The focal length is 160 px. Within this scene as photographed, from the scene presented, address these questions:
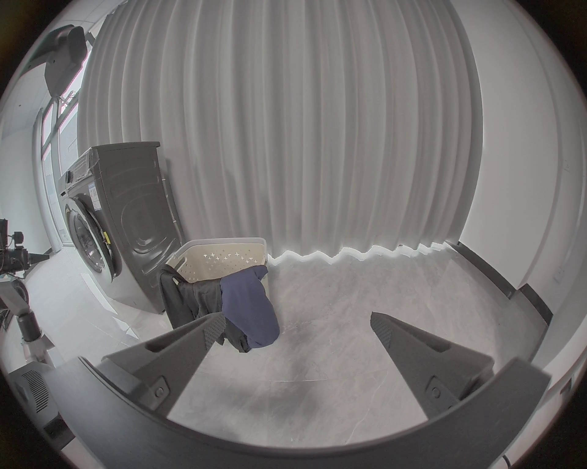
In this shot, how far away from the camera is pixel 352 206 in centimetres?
95.5

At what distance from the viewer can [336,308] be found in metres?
0.716

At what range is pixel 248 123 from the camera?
0.734 metres

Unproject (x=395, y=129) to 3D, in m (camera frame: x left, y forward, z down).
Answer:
(-0.610, 0.743, -0.630)

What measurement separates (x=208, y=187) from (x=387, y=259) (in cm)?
129.4

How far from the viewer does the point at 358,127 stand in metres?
0.763

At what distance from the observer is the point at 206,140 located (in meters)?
0.758

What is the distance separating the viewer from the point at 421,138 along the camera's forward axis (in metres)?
0.720

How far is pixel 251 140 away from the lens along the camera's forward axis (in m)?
0.790

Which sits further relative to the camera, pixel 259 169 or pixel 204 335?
pixel 259 169

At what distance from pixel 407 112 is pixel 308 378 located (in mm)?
1391

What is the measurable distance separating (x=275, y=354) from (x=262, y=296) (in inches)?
12.13

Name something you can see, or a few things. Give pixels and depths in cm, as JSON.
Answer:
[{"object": "basket", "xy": [229, 256], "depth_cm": 68.0}]

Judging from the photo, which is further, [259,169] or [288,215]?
[288,215]

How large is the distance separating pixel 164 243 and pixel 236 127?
0.723 m

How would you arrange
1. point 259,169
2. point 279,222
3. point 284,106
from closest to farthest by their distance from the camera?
point 284,106
point 259,169
point 279,222

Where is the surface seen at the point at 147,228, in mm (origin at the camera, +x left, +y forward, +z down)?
(697, 595, -26)

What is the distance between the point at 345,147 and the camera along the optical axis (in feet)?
2.452
